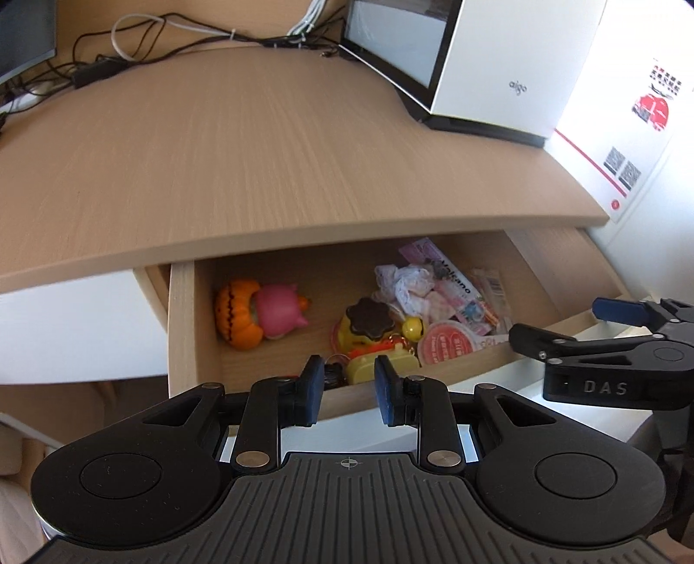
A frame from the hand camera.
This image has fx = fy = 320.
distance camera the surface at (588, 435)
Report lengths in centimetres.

5.7 centimetres

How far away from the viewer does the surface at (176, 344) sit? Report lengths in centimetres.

15.1 centimetres

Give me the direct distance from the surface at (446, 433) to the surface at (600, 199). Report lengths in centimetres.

39.2 centimetres

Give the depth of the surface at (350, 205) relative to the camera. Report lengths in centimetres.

18.9 centimetres

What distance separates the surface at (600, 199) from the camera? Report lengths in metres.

0.295 metres

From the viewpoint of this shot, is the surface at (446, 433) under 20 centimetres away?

yes

